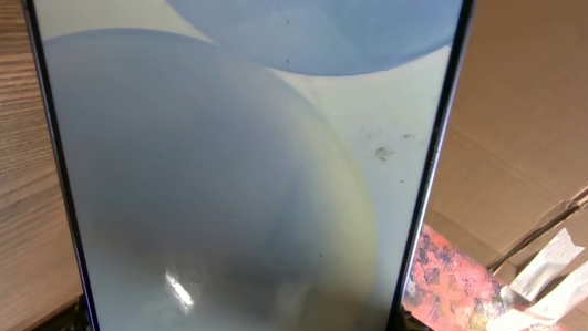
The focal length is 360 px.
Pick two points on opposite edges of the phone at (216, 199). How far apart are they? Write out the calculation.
Actual span ≈ 7.4 cm
Endpoints: (64, 199), (425, 199)
Span in the image = 425 − 64 = 361 px
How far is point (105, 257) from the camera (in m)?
0.078
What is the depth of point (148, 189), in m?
0.072
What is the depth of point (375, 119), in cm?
6.7
